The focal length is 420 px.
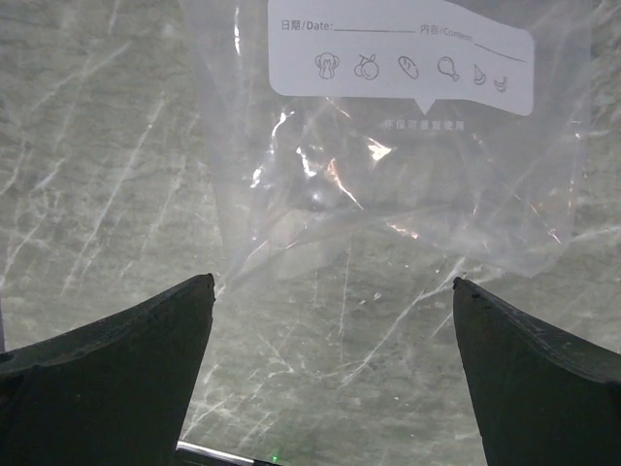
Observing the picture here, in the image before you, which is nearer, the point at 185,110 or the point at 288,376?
the point at 185,110

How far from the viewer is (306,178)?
0.969 ft

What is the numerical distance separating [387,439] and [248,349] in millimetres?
151

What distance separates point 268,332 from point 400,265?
0.124 m

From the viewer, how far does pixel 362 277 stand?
0.316 meters

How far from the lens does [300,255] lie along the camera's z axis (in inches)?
12.54

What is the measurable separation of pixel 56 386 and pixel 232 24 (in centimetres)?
24.8

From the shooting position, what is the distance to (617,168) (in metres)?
0.255

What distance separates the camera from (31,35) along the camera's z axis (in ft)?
0.961

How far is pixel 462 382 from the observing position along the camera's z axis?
336mm

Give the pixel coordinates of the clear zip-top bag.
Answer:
(395, 165)

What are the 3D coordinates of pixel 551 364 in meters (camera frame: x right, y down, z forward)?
(0.045, 0.024, 0.073)

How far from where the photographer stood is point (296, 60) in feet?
0.546

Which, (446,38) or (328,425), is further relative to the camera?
(328,425)

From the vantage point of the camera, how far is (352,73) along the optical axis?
169mm

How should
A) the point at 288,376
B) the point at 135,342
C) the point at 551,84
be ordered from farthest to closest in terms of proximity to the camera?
the point at 288,376, the point at 551,84, the point at 135,342

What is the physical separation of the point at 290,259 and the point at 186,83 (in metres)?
0.141

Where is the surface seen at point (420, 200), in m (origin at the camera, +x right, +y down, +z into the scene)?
(0.077, -0.023, 0.286)
